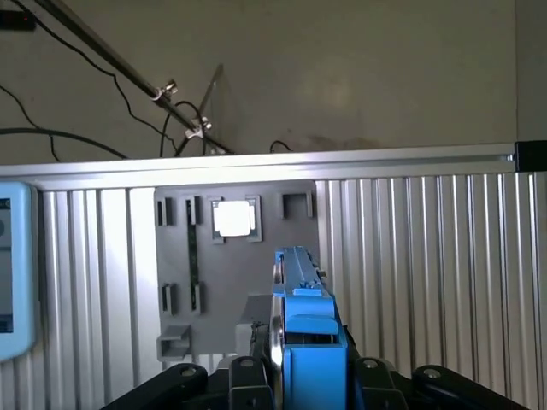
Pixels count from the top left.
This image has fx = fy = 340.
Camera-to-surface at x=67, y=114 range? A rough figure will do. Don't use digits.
One thousand three hundred three millimetres
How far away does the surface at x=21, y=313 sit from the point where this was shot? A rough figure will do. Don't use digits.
Four hundred millimetres
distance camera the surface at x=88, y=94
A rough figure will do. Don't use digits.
One thousand three hundred two millimetres
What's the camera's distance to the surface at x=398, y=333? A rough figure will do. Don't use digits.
Four hundred thirty-one millimetres
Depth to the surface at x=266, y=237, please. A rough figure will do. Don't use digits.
Four hundred twenty-seven millimetres
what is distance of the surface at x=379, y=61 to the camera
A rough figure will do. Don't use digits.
One thousand two hundred eighty-nine millimetres
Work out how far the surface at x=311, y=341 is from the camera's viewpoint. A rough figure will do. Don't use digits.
One hundred five millimetres
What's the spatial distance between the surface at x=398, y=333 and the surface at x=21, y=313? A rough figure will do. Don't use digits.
Four hundred sixty-seven millimetres
